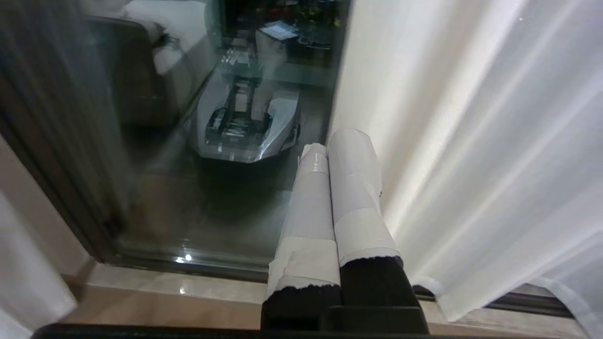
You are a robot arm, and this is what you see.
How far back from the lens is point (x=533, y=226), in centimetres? 84.2
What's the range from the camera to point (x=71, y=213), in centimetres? 97.5
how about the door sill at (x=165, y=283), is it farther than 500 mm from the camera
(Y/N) Y
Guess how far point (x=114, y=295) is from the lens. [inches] 44.1
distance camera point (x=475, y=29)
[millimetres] 392
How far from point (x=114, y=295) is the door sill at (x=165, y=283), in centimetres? 18.2
